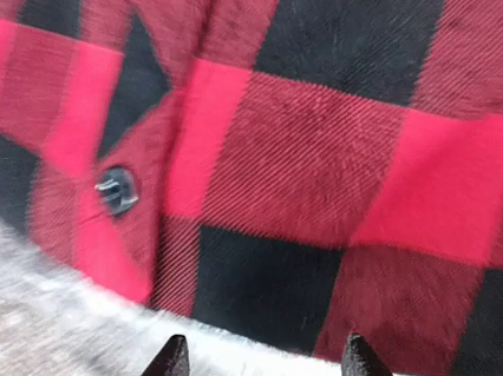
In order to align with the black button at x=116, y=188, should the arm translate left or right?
left

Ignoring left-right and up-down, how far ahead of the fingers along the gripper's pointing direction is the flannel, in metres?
roughly 0.032 m

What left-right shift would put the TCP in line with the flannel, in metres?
right: 0.019 m

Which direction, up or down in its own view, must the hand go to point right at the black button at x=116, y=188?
up

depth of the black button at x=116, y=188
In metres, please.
roughly 0.107 m

